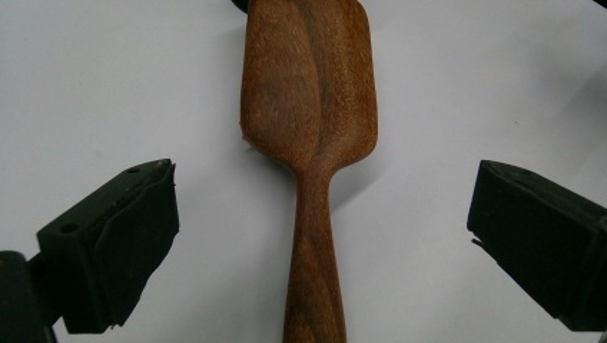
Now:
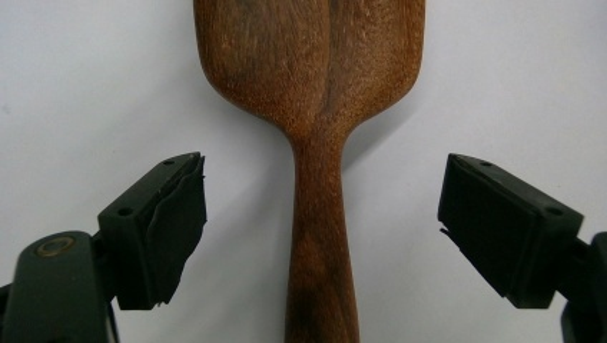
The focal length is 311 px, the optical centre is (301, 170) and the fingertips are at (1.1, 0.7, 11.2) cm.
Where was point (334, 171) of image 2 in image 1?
[324, 194]
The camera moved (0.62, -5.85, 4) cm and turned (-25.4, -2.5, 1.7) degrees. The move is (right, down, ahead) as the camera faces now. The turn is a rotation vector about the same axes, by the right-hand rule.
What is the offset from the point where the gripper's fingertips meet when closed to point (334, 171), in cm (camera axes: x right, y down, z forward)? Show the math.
In image 1: (324, 194)
Lens distortion: small
Corrected for the turn = (324, 194) rotated by (25.4, 2.5, -1.7) degrees = (339, 49)
Shift in y = 49 - 171 = -122 px
Pixels from centre = 49 - 170 = -121 px
Depth = (focal length * move down - pixels from centre * move ahead) / shift = (311 * (-5.85) - (-121) * 4) / (-122) = (-1819.35 - (-484)) / (-122) = -1335.35 / (-122) = 10.9 cm
Right of the camera = (x - centre x) * depth / focal length = (334 - 301) * 10.9 / 311 = 1.2 cm
Down from the camera = (y - centre y) * depth / focal length = (171 - 170) * 10.9 / 311 = 0.0 cm
Offset = (right, down, depth) - fingertips = (1.2, 0.0, 10.9) - (1.1, 0.7, 11.2) = (0.1, -0.7, -0.3) cm
If I closed now, would that point be between the fingertips? yes
